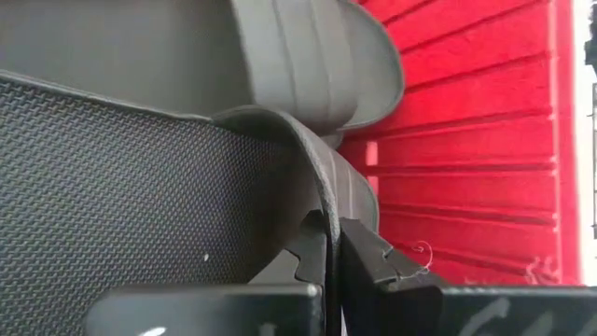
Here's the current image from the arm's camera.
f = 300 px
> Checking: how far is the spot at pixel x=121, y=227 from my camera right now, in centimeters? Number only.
10
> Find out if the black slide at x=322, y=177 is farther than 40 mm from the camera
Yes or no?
yes
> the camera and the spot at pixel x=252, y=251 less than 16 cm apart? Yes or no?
yes
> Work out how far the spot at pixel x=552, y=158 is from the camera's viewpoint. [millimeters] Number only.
169
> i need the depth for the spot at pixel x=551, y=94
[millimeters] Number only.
169
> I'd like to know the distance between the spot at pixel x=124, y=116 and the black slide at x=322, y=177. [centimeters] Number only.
7
